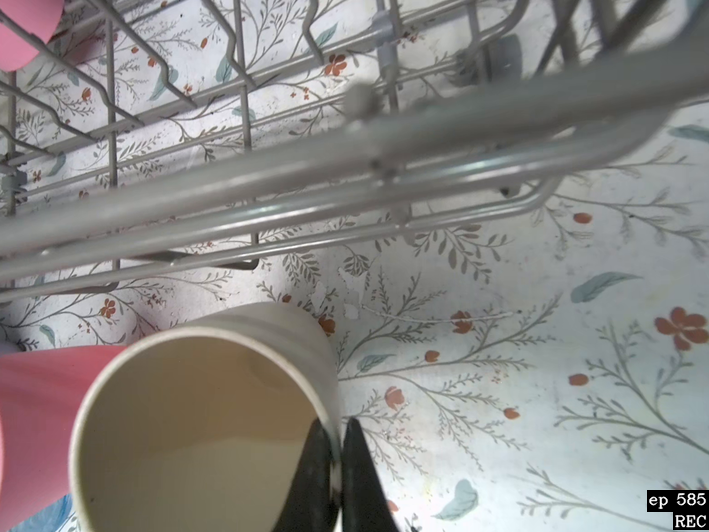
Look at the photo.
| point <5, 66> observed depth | 8.4 in. |
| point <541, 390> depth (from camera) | 6.6 in. |
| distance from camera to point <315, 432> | 3.2 in. |
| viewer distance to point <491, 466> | 6.7 in. |
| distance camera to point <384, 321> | 7.4 in. |
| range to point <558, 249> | 6.7 in. |
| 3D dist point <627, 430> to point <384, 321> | 5.0 in. |
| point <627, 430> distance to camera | 6.3 in. |
